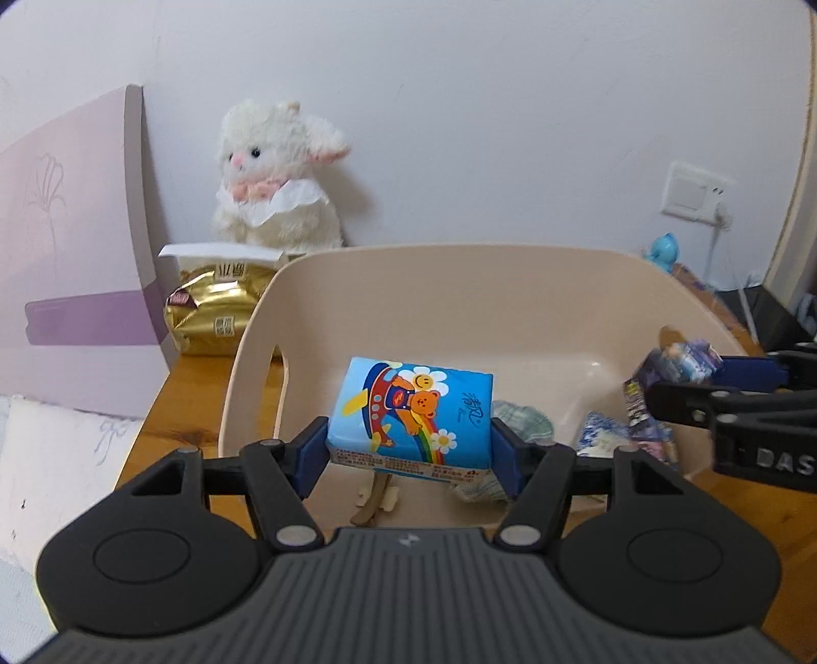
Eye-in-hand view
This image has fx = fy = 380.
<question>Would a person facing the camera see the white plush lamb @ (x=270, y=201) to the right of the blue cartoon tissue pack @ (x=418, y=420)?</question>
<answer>yes</answer>
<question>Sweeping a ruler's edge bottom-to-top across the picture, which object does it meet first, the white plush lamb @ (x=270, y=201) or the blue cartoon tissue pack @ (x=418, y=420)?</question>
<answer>the blue cartoon tissue pack</answer>
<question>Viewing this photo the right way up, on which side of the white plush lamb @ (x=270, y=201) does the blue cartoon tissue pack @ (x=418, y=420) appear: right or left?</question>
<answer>right</answer>
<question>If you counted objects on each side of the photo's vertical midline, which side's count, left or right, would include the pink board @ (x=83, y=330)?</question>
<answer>left</answer>
